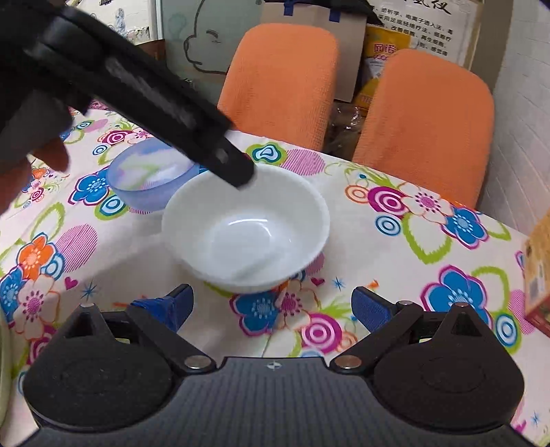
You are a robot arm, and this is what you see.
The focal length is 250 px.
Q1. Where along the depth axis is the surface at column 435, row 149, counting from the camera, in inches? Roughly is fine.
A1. 23in.

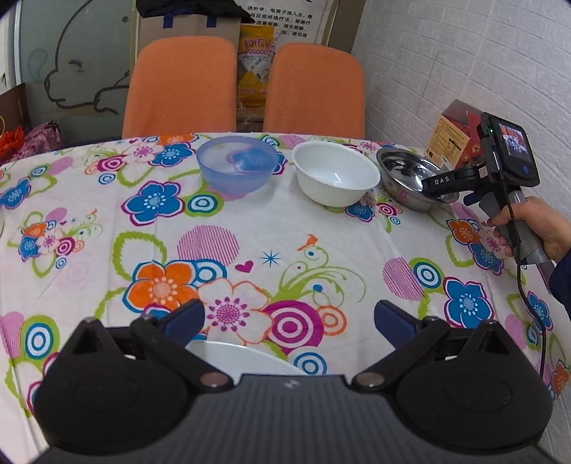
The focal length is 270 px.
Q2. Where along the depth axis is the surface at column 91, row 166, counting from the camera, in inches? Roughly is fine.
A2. 12in.

